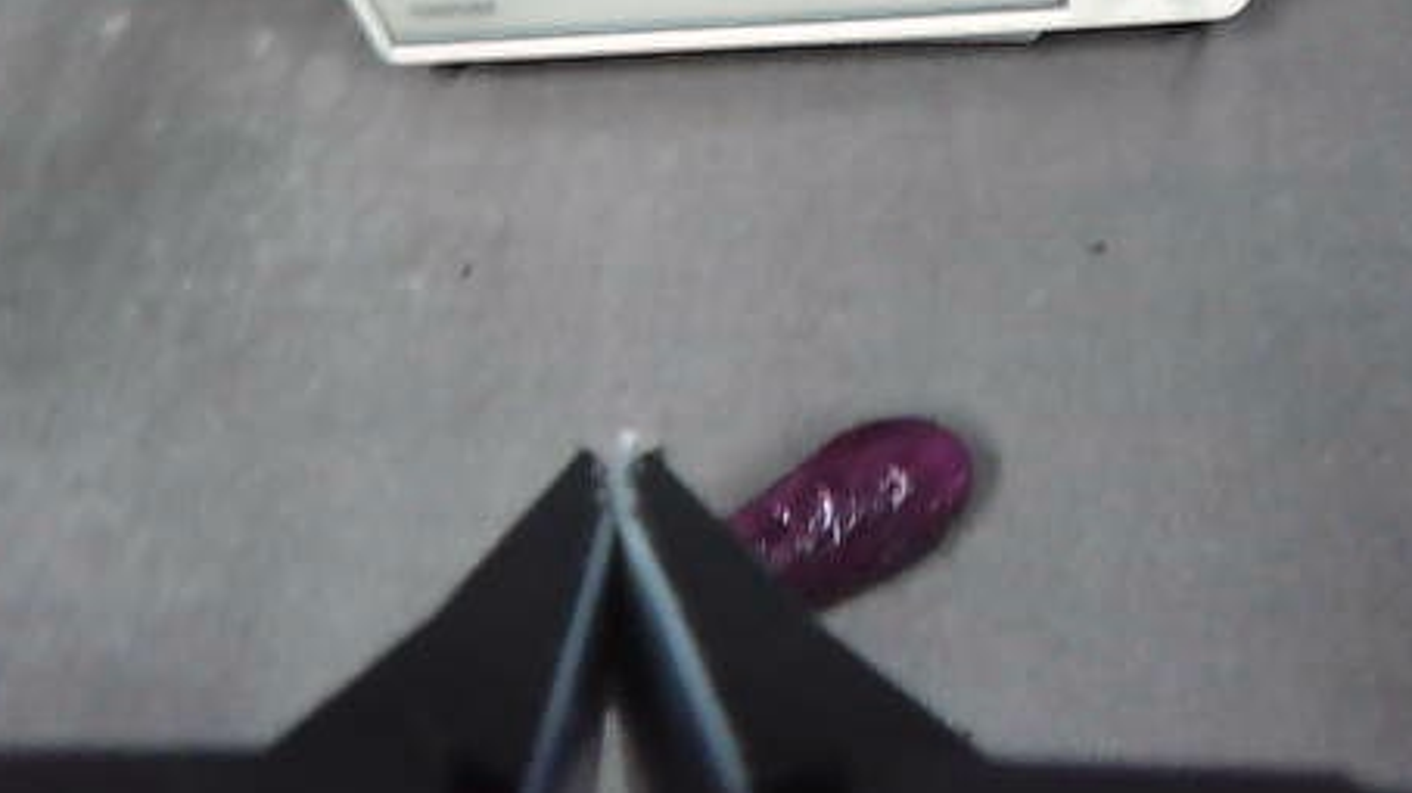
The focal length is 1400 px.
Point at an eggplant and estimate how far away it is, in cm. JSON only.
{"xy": [875, 496], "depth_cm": 43.3}
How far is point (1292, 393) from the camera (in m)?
0.465
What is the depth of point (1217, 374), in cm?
47.5
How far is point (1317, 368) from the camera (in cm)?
46.9
